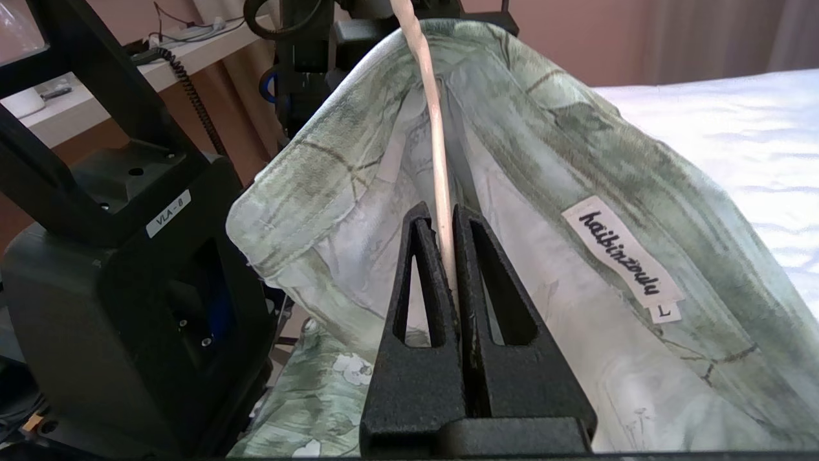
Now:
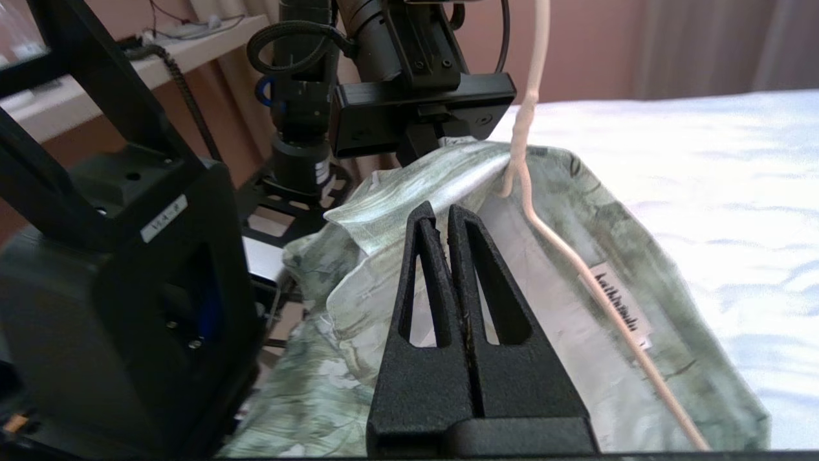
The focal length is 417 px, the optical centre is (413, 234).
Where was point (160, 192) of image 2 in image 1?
[164, 187]
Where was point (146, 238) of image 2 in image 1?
[150, 233]
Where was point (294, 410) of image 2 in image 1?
[310, 405]
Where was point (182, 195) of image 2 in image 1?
[186, 190]
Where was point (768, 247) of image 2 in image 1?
[790, 229]
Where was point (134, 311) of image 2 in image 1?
[142, 307]
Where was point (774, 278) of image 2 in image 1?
[797, 260]
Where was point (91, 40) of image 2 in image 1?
[90, 35]
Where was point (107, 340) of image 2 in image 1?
[115, 337]
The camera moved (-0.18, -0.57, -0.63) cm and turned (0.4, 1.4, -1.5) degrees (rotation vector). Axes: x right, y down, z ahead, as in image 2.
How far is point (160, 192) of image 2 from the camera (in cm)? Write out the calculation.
Same point in image 1: (164, 187)
Lens distortion: small
Corrected for the turn = (164, 187) rotated by (-0.4, -1.4, 1.5) degrees = (151, 183)
Disparity in x = 151 - 160 = -9 px, too small to triangulate
Estimated depth ≈ 27.2 cm
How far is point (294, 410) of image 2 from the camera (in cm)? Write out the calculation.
Same point in image 1: (310, 405)
Lens distortion: small
Corrected for the turn = (310, 405) rotated by (-0.4, -1.4, 1.5) degrees = (294, 407)
Disparity in y = 407 - 410 = -3 px, too small to triangulate
Estimated depth ≈ 36.4 cm
